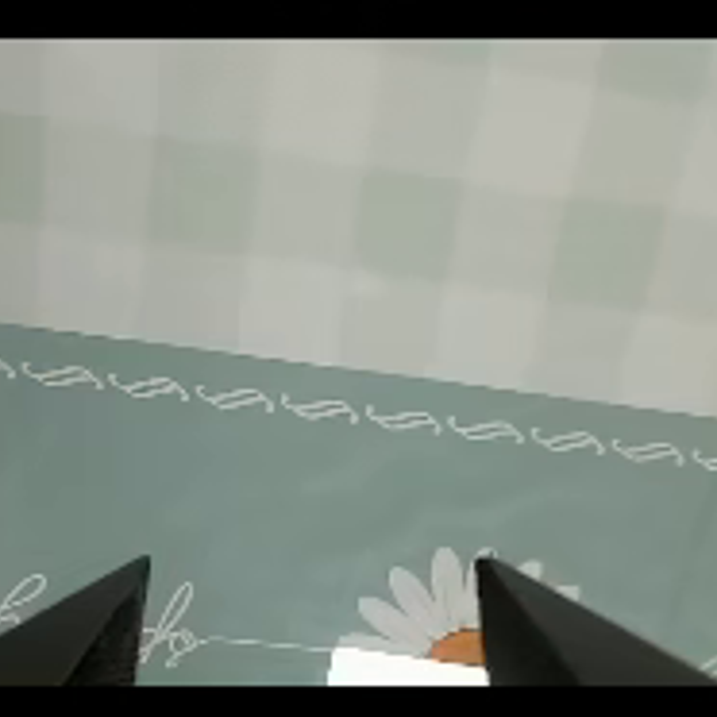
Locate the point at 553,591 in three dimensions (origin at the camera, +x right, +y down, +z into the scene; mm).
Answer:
(38, 46, 174)

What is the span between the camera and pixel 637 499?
40.3 cm

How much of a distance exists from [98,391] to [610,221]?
0.733 feet

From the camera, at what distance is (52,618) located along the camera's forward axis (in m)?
0.151

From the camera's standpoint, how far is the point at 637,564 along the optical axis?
0.412 metres

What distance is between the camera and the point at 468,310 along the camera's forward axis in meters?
0.374

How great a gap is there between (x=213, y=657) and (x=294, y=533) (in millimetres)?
75

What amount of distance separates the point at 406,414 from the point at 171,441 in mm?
103

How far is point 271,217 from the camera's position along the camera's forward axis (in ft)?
1.171

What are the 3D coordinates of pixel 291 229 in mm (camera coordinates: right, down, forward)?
(-27, -52, 359)

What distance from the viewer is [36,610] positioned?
39.8 cm

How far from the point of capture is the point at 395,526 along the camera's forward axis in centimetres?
40.0

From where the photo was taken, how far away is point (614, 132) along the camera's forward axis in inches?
14.09

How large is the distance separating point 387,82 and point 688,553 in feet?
0.818

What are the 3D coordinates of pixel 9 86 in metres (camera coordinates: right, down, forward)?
(-0.132, -0.103, 0.335)

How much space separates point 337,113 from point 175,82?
0.206 feet

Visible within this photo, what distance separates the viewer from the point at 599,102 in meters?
0.354

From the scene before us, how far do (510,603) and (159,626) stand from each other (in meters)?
0.274
